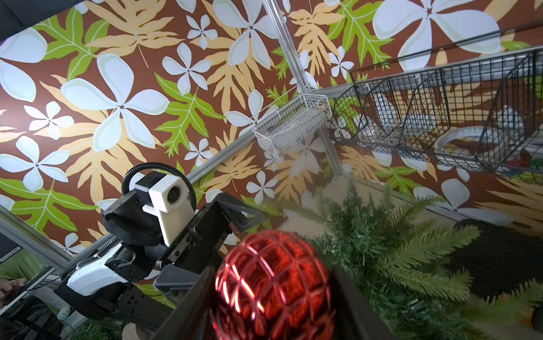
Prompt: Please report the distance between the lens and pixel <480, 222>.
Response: Approx. 0.44 meters.

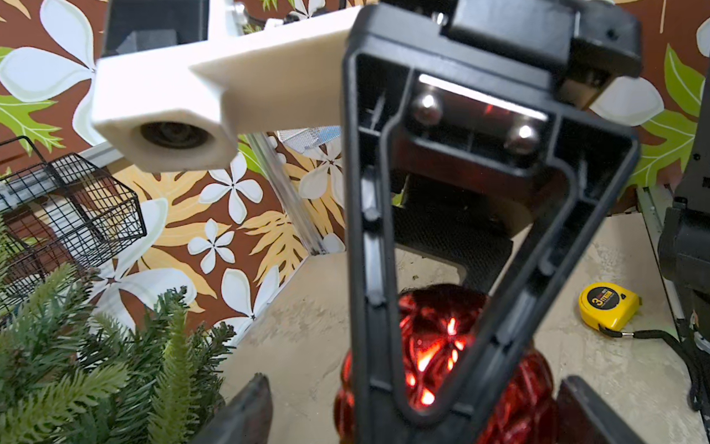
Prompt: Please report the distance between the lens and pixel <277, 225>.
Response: Approx. 0.93 meters.

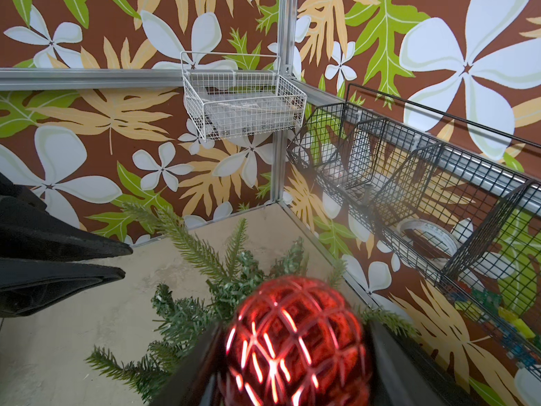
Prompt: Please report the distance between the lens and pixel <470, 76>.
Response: Approx. 0.30 meters.

